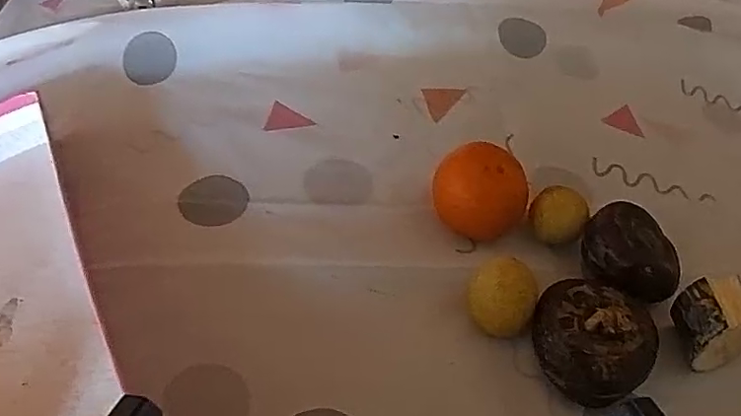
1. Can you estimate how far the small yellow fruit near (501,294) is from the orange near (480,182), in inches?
1.8in
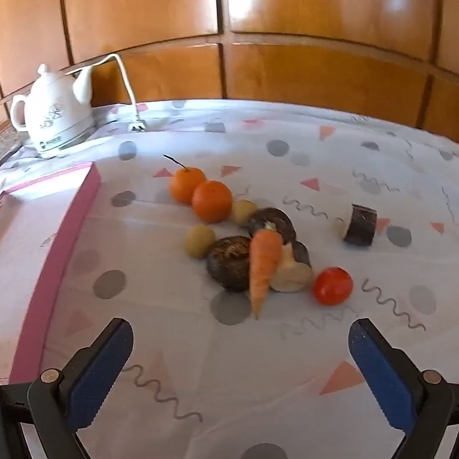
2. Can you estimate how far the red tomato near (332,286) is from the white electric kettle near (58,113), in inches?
21.0in
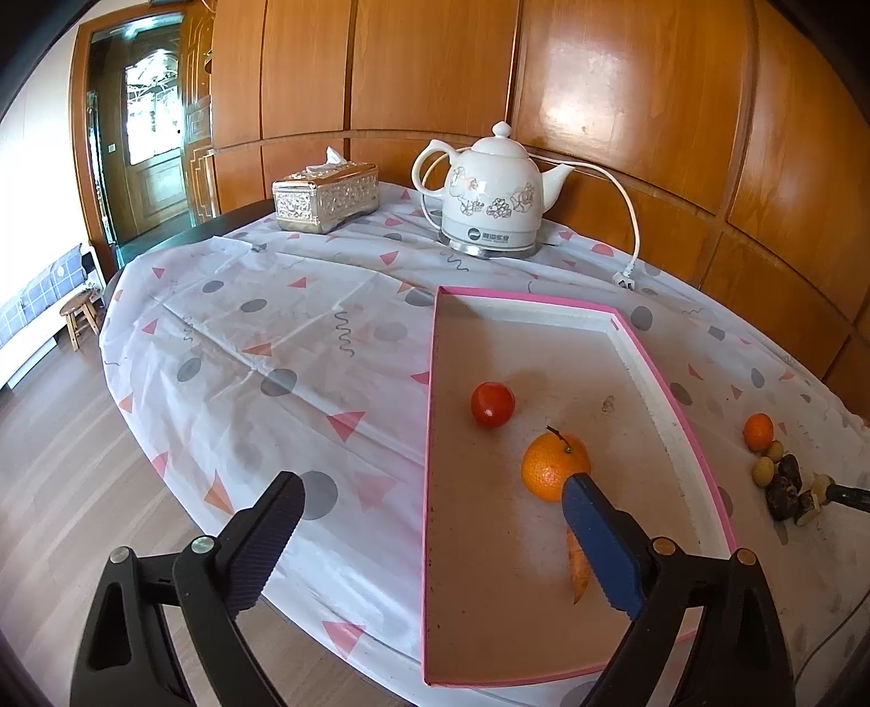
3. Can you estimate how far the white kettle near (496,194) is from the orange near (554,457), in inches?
13.9in
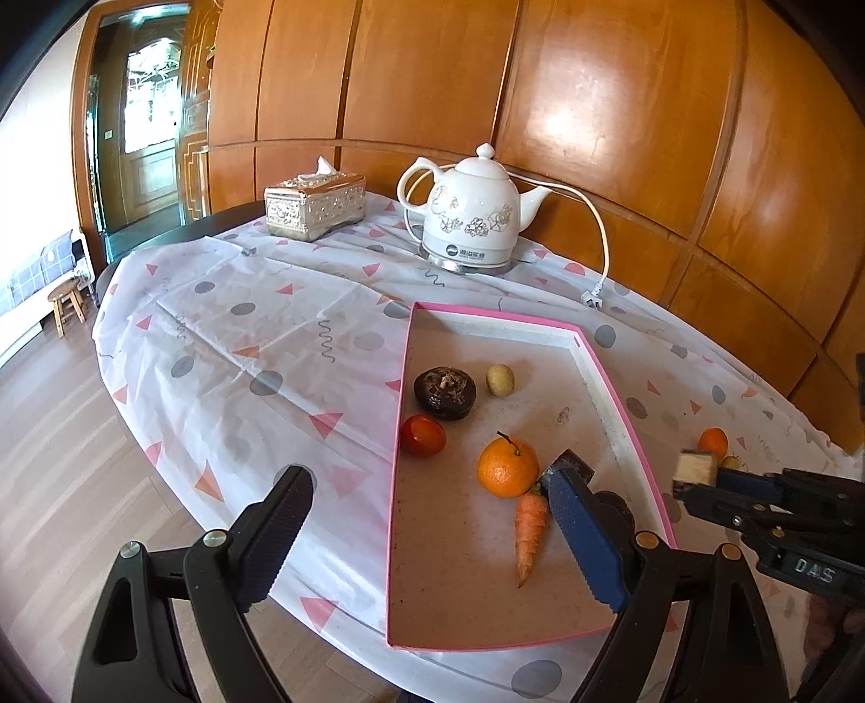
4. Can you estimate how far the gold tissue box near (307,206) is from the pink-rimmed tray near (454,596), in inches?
21.7in
